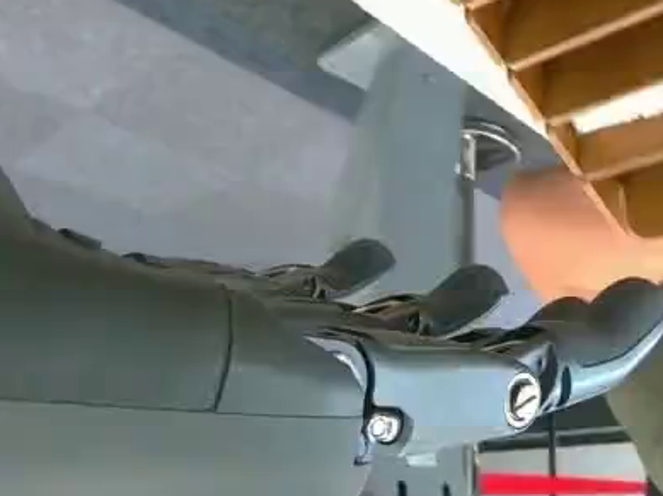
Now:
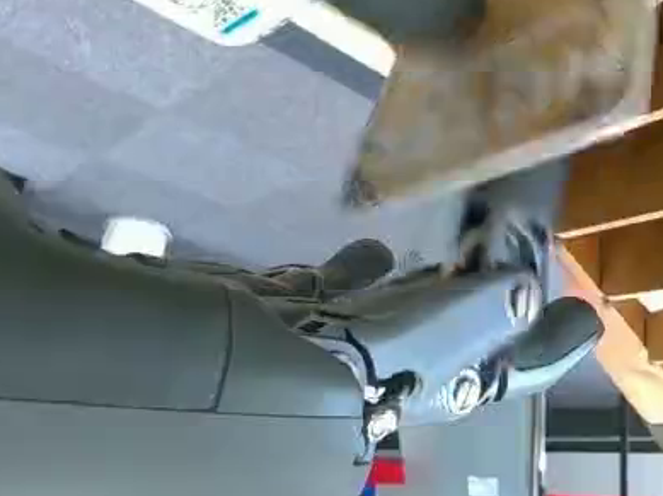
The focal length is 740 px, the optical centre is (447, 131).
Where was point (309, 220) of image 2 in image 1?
[234, 223]
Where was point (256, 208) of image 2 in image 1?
[179, 212]
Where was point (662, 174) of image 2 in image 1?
[587, 9]
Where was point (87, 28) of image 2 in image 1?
[3, 25]
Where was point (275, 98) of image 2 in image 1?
[199, 95]
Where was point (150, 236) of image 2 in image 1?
hidden
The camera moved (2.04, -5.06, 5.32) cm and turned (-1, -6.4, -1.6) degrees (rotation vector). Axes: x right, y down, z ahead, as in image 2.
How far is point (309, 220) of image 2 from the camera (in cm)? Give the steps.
In image 1: (234, 223)
Lens distortion: small
With the camera's turn undone = (234, 223) rotated by (1, 6.4, 1.6) degrees = (319, 203)
Parallax in y = 203 - 220 = -17 px
Pixels from centre = 203 - 131 = 72 px
Depth = (focal length · move down - pixels from centre · move ahead) / parallax = (740 · (-5.06) - 72 · 5.32) / (-17) = (-3744.4 - 383.04) / (-17) = -4127.44 / (-17) = 242.8 cm
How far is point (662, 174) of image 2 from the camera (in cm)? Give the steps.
In image 1: (587, 9)
Lens distortion: small
With the camera's turn undone = (587, 9) rotated by (1, 6.4, 1.6) degrees = (679, -3)
Parallax in y = -3 - 174 = -177 px
Pixels from centre = -3 - 131 = -134 px
Depth = (focal length · move down - pixels from centre · move ahead) / parallax = (740 · (-5.06) - (-134) · 5.32) / (-177) = (-3744.4 - (-712.88)) / (-177) = -3031.52 / (-177) = 17.1 cm
